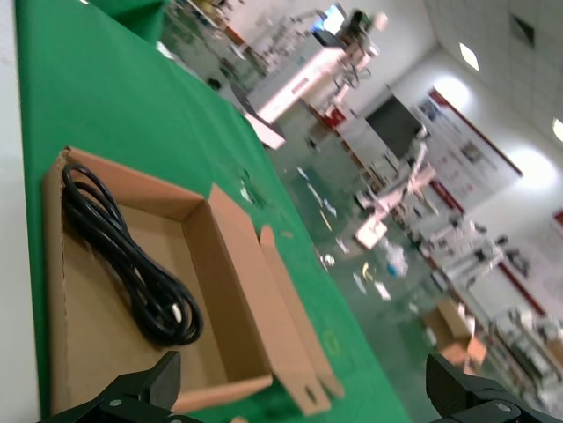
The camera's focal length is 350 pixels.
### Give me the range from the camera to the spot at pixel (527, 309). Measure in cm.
Approx. 571.4 cm.

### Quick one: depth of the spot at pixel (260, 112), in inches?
Approx. 120.8 in.

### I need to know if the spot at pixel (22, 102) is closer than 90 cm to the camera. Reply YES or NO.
YES.

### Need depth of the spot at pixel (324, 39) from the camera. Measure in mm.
Approx. 2917 mm.

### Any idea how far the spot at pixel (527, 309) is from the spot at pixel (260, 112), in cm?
Approx. 563.1 cm.

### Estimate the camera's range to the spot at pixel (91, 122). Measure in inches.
Approx. 18.0 in.

